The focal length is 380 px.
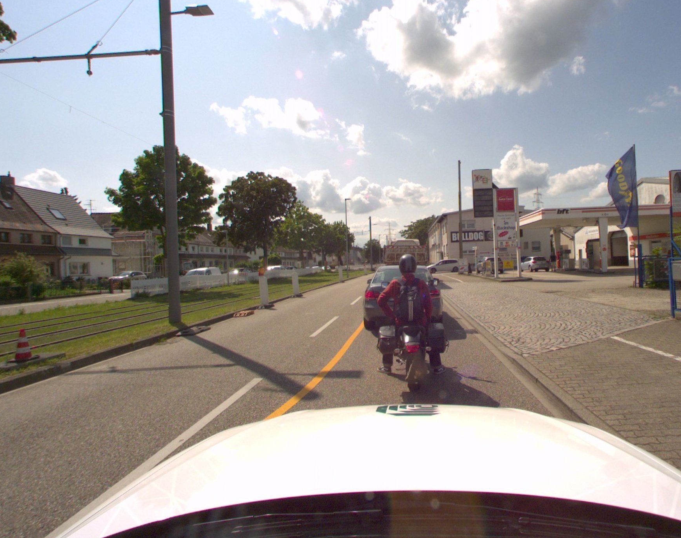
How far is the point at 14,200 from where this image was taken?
4114 centimetres

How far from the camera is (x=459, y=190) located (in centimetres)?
3512

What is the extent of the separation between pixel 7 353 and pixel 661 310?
577 inches

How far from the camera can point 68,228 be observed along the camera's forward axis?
143ft

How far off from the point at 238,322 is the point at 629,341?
9.78 m

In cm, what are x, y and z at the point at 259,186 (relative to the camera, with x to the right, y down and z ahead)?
(-797, -847, 4107)

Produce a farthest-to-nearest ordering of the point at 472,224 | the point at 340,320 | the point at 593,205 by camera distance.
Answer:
the point at 472,224 → the point at 593,205 → the point at 340,320

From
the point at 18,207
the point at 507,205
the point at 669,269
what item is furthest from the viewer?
the point at 18,207

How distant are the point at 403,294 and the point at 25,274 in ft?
99.4

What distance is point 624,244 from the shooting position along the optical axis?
37211 mm

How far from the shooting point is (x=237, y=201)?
136ft

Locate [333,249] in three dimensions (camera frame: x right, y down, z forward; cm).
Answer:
(-81, -378, 7443)

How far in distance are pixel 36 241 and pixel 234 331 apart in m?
38.4

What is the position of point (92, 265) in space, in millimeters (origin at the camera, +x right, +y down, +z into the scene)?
(-25758, -389, 45350)

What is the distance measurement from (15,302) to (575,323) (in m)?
30.5

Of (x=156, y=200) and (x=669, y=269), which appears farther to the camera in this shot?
(x=156, y=200)

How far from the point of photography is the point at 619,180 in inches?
583

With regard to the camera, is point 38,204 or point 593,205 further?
point 38,204

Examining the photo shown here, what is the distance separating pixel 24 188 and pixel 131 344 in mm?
45155

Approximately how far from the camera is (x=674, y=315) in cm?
715

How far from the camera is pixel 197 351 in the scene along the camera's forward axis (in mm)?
7699

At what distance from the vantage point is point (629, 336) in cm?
597
